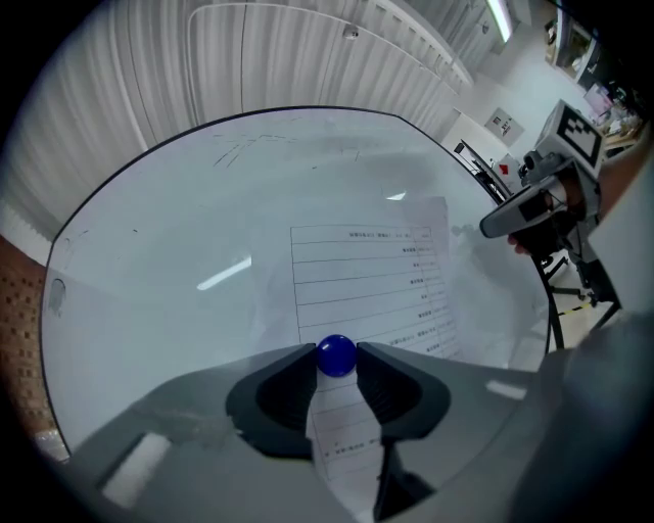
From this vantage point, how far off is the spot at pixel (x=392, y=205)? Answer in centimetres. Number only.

17

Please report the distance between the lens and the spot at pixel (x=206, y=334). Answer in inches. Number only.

3

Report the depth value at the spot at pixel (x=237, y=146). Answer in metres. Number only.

0.17

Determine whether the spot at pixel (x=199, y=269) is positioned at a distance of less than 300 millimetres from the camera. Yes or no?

yes

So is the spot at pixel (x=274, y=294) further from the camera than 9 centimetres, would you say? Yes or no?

yes

